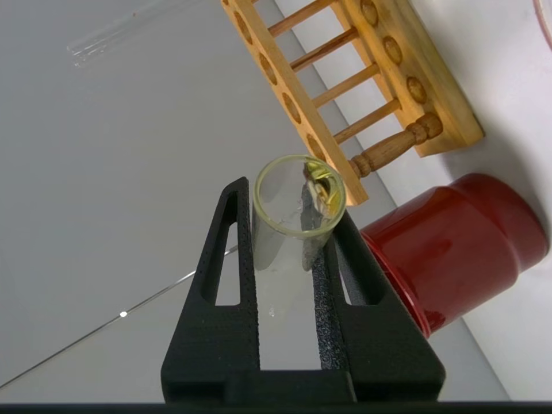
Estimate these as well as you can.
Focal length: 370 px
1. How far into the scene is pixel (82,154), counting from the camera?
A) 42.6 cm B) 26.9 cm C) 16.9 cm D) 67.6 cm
A
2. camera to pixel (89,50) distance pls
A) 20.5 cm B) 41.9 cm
B
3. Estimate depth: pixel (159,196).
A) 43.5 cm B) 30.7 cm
A
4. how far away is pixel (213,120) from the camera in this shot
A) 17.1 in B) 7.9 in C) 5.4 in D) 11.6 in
A
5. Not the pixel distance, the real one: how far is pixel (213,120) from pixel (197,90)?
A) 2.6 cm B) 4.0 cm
B
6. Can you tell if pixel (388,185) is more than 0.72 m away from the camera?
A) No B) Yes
A
